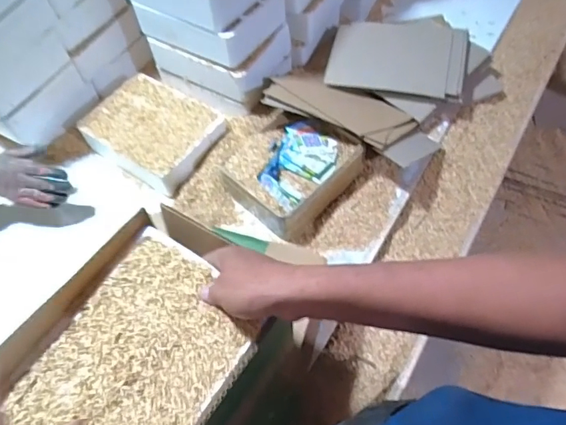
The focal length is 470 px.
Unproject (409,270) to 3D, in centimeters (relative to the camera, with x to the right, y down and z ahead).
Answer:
(9.8, 4.5, 36.4)

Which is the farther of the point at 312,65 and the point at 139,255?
the point at 312,65

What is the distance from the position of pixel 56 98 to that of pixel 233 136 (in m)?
0.359

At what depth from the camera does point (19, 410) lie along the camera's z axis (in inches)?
17.10

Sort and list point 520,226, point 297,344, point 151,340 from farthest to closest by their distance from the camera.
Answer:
point 520,226 → point 297,344 → point 151,340

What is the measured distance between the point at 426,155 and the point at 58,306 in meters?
0.691

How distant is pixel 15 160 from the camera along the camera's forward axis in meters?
0.823

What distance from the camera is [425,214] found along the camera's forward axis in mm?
882

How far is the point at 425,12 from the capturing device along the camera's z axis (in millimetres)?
1135

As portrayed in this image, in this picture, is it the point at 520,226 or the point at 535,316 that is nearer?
the point at 535,316

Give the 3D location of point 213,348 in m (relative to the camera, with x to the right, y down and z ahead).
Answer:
(-0.066, 0.128, 0.440)

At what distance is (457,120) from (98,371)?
81.7 centimetres

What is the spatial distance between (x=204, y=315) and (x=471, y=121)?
2.443ft

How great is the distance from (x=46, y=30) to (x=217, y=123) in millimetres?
345

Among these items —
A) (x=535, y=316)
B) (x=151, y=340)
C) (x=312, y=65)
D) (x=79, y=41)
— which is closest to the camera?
(x=535, y=316)

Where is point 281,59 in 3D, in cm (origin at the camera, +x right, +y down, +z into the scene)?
(-0.3, -31.7, 96.7)

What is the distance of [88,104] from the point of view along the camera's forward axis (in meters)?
1.009

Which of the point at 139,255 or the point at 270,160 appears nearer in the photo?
the point at 139,255

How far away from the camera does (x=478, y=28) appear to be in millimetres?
1118

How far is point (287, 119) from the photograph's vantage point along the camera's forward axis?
883 mm

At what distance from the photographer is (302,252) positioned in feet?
2.224

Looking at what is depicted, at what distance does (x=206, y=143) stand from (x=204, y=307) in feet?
1.634

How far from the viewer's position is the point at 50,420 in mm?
425
